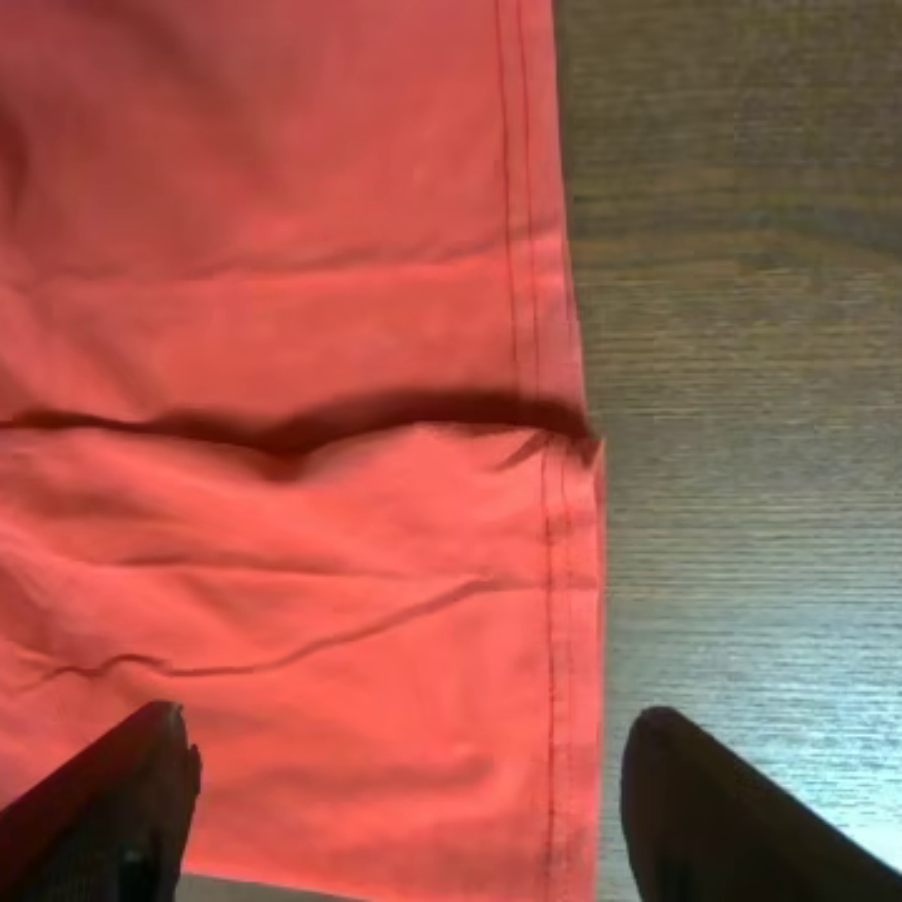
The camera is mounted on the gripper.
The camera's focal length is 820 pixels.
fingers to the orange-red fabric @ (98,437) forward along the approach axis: 15.9 centimetres
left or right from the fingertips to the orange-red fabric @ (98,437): left
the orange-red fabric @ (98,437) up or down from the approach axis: down
